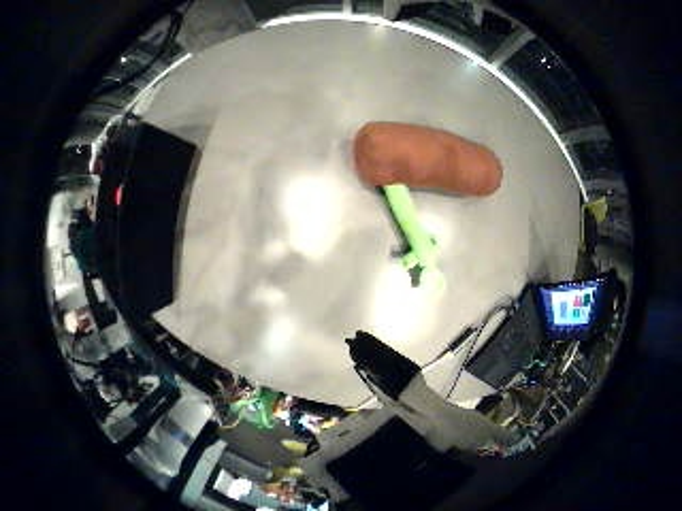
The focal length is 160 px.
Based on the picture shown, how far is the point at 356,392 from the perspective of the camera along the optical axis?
0.268 meters

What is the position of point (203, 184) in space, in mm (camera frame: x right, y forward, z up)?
(-247, 223, 125)

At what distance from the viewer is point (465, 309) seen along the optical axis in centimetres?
23.7

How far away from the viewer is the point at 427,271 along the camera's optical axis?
0.662 feet

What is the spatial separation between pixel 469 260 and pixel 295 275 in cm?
29.3

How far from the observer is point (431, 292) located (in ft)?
0.684

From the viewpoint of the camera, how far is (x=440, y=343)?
0.248 meters

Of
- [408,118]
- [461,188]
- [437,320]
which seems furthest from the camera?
[437,320]

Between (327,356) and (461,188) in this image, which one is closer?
(461,188)

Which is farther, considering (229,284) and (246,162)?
(229,284)

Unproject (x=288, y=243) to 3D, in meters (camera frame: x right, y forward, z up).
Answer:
(-0.074, 0.233, 0.012)

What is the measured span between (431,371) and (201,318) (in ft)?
1.659

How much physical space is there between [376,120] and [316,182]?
0.457 feet

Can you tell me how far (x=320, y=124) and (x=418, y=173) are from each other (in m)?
0.169

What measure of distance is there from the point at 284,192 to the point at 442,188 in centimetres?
21.9

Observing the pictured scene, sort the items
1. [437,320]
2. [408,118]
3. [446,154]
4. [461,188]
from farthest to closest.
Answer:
[437,320], [408,118], [461,188], [446,154]

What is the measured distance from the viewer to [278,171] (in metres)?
0.218

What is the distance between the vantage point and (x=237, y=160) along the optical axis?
0.217 meters

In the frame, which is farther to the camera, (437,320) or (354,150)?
(437,320)

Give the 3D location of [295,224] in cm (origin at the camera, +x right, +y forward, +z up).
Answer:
(-6.3, 22.9, 4.0)

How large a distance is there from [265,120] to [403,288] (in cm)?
36.0

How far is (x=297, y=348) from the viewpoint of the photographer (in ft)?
0.842

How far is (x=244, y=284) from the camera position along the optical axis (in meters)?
0.244
